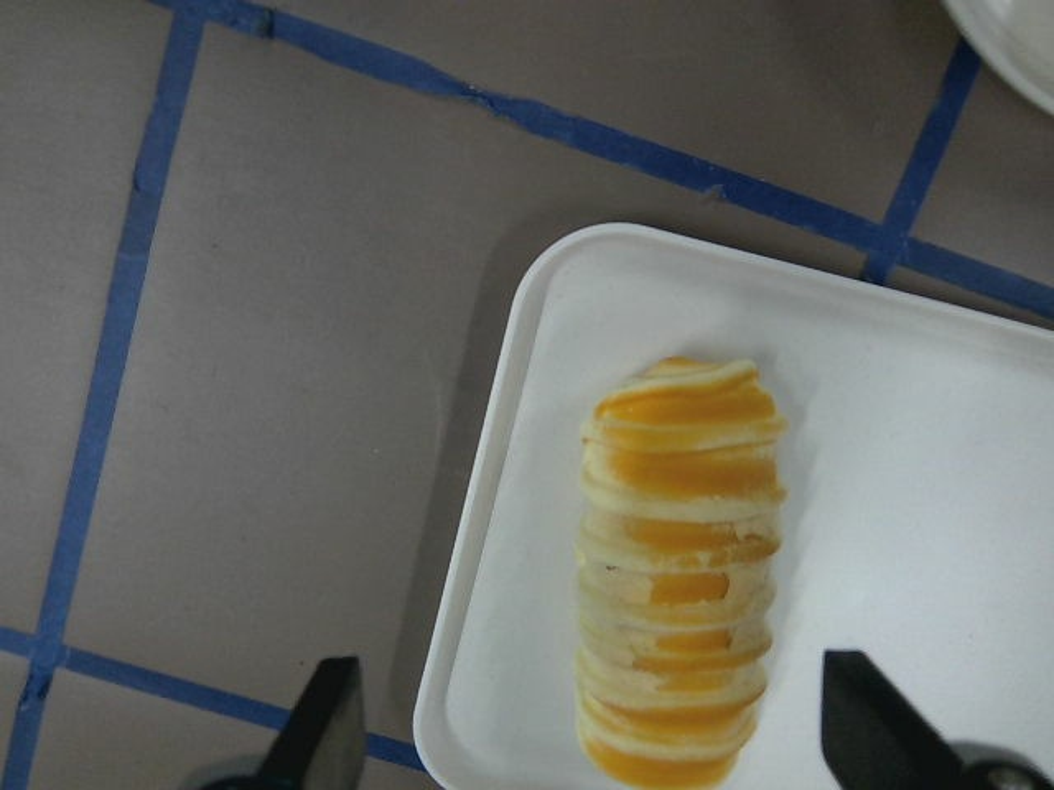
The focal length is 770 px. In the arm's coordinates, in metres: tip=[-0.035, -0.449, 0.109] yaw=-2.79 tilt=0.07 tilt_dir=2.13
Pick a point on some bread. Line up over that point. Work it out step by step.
Bread: pixel (679, 545)
Spot straight below the gripper: (561, 507)
Offset right in the picture ≈ 0.033 m
Offset up in the picture ≈ 0.001 m
Picture right, in the arm's axes = (cos(yaw), sin(yaw)) = (cos(-2.79), sin(-2.79)) = (-0.939, -0.344)
Picture up, in the arm's axes = (-sin(yaw), cos(yaw)) = (0.344, -0.939)
Move = offset right × picture right + offset up × picture up = 0.033 × (-0.939, -0.344) + 0.001 × (0.344, -0.939) = (-0.031, -0.012) m
New position = tip + move = (-0.035, -0.449) + (-0.031, -0.012) = (-0.066, -0.461) m
Distance to move = √((-0.031)² + (-0.012)²) = 0.033 m
Lined up already (within 0.02 m)? 0.033 ≥ 0.02, so no
